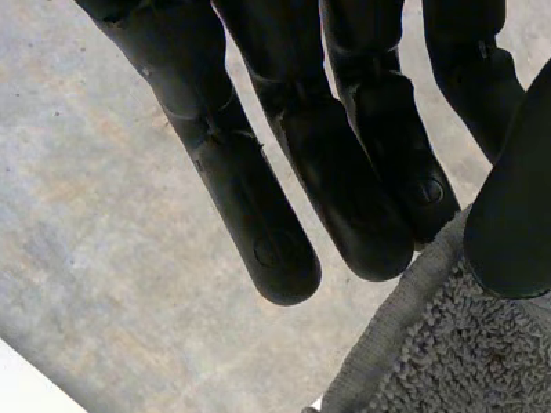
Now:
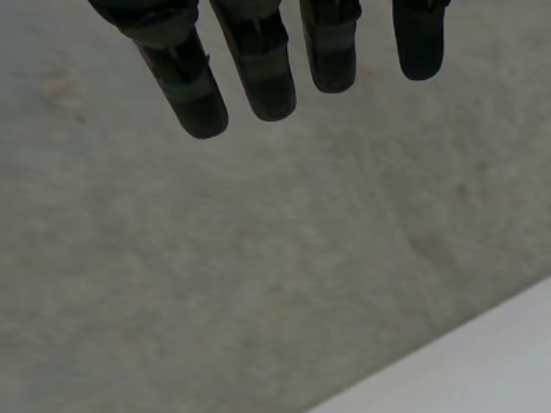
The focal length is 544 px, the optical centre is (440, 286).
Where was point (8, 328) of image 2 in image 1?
[184, 306]
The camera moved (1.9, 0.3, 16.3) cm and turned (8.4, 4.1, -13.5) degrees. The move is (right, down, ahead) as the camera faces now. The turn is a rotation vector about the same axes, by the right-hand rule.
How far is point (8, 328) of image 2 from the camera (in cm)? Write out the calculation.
In image 1: (184, 306)
Lens distortion: small
Without the rotation = (184, 306) rotated by (-8.4, -4.1, 13.5) degrees = (126, 320)
Disparity in x = 126 - 8 = 118 px
Pixels from centre = 126 - 440 = -314 px
Depth = (focal length * move right - pixels from centre * move ahead) / disparity = (544 * 1.9 - (-314) * 16.3) / 118 = (1033.6 - (-5118.2)) / 118 = 6151.8 / 118 = 52.1 cm
